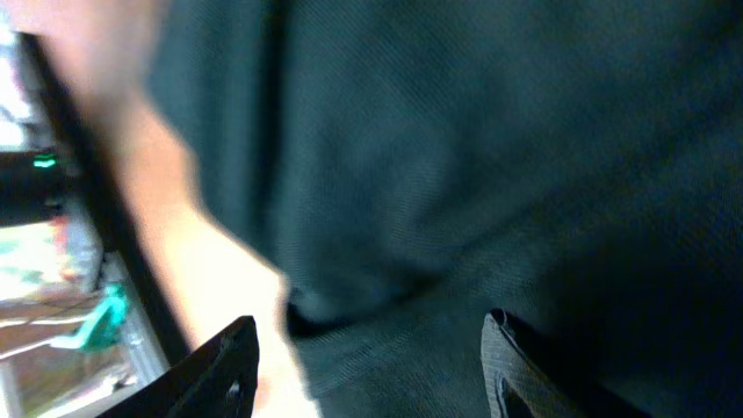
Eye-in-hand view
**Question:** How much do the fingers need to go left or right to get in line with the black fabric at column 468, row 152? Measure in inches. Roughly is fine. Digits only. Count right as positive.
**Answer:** 1

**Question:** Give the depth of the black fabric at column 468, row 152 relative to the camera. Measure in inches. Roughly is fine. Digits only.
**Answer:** 4

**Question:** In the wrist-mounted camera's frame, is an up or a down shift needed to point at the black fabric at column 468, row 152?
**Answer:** up

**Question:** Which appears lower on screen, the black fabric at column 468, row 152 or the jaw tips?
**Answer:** the jaw tips

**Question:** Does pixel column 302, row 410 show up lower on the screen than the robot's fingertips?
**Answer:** yes

